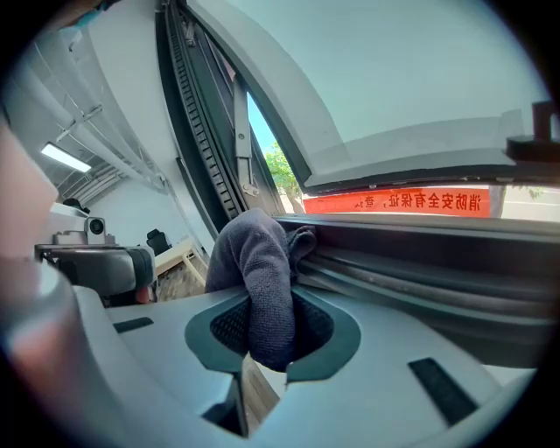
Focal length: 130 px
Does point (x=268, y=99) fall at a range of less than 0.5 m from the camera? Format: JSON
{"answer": true}

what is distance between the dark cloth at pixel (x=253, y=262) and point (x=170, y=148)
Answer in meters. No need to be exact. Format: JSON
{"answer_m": 1.85}

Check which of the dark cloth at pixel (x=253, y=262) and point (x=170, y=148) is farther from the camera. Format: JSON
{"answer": "point (x=170, y=148)"}

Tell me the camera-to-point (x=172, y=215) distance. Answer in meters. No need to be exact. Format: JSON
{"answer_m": 2.98}

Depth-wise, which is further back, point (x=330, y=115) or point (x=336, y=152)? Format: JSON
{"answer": "point (x=336, y=152)"}

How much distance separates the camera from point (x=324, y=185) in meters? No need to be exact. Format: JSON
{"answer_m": 0.23}

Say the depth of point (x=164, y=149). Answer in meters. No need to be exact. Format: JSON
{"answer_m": 1.13}

